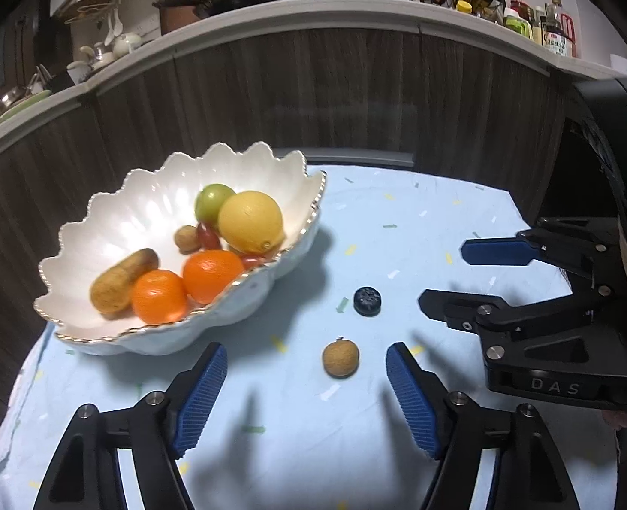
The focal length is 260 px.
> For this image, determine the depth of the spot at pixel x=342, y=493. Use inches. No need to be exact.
4 in
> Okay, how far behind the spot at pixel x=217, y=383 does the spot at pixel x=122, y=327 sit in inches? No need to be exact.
3 in
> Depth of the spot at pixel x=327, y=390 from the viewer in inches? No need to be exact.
6 in
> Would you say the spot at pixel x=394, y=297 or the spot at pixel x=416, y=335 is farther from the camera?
the spot at pixel x=394, y=297
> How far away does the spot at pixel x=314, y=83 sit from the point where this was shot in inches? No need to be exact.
20 in
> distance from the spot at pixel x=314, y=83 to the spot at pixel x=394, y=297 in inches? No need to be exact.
21 in
